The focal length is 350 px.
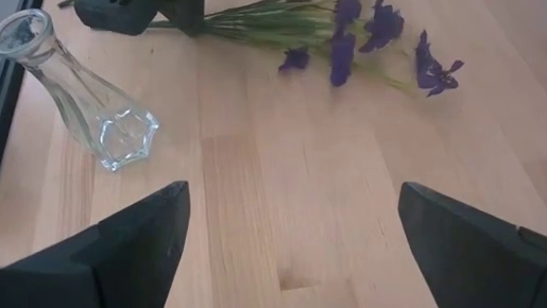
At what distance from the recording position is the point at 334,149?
0.894 feet

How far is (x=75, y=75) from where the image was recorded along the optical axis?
0.219 m

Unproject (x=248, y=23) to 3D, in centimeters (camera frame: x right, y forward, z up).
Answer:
(-2.6, 34.7, 13.3)

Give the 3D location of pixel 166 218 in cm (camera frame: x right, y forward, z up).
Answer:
(-2.7, 8.7, -1.6)

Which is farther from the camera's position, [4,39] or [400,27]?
[400,27]

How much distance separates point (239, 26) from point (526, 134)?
26.7cm

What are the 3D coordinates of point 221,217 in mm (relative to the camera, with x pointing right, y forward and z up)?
(-39, 257, -47)

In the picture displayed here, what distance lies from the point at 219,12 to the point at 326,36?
0.121 m

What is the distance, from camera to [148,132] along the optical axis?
0.981 feet

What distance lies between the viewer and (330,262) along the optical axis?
0.766 ft

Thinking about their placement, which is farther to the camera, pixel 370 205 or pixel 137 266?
pixel 370 205

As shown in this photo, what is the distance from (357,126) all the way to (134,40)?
0.816ft

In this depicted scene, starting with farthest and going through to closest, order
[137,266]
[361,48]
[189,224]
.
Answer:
[361,48] → [189,224] → [137,266]

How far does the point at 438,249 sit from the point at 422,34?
0.282 meters

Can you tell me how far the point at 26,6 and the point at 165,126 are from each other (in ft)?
0.915

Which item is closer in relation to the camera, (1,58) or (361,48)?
(361,48)

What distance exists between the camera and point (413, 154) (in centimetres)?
26.4

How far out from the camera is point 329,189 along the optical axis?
25.8 centimetres

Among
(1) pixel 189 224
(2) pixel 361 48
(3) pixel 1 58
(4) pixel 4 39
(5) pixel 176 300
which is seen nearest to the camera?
(4) pixel 4 39

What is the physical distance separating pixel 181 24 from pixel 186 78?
0.058 meters

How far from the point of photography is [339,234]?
0.793 ft

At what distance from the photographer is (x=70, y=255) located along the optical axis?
6.1 cm

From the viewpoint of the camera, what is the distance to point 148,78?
1.084 feet
